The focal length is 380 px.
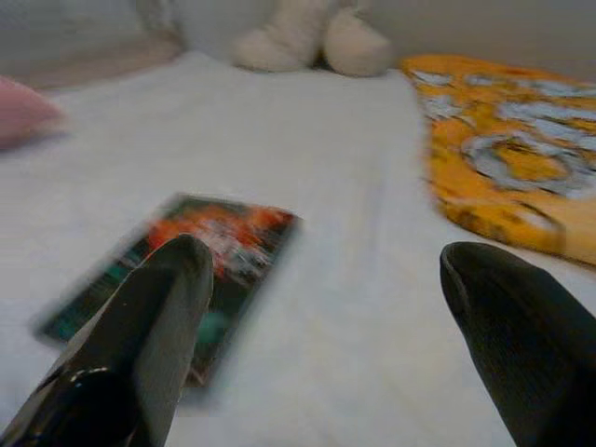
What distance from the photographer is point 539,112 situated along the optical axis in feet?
2.472

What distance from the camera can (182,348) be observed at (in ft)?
0.259

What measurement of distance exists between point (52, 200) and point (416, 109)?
2.195ft

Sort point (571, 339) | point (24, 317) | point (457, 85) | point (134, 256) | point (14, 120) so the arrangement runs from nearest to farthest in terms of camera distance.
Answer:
1. point (571, 339)
2. point (24, 317)
3. point (134, 256)
4. point (14, 120)
5. point (457, 85)

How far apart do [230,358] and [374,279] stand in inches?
5.32

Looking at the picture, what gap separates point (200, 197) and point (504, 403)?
0.377 m

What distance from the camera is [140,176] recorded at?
48.5 centimetres

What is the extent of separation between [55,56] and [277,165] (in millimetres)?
681

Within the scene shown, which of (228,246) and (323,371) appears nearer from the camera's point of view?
(323,371)

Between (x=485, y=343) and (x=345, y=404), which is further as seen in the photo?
(x=345, y=404)

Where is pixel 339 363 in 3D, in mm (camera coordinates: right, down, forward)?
(30, 95, 258)

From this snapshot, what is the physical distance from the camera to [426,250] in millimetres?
365

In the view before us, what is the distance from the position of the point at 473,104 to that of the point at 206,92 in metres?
0.574

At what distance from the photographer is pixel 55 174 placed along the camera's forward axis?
48.1 centimetres

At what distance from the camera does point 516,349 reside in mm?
71

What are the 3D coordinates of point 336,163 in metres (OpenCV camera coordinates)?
(0.058, -0.085, 0.545)

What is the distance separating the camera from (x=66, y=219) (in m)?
0.393

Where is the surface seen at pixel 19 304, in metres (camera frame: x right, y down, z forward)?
(-0.209, 0.062, 0.289)

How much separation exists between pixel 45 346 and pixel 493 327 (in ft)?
0.953

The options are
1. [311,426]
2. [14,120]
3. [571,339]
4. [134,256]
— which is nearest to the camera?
[571,339]

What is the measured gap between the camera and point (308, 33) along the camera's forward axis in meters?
1.054

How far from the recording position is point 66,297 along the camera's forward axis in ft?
0.973

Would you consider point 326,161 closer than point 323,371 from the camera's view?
No
